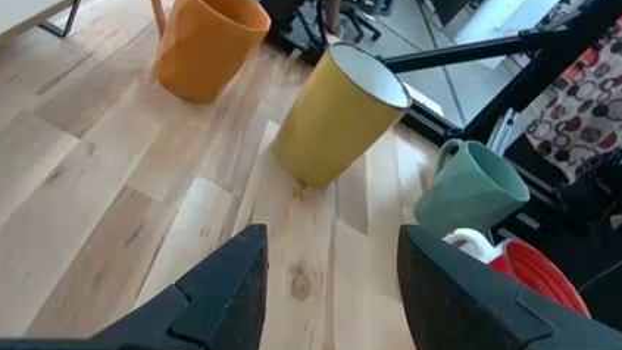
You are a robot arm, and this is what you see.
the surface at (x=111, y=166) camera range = 34.6 cm
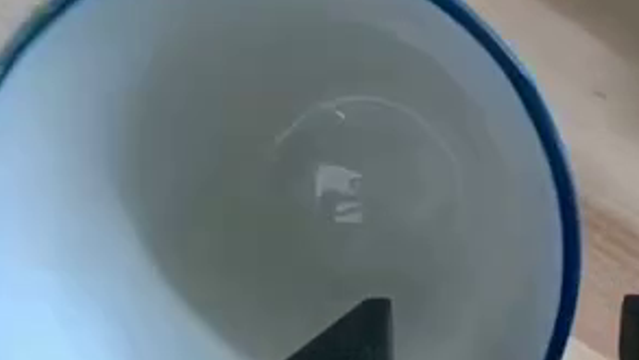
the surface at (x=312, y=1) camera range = 9.9 cm
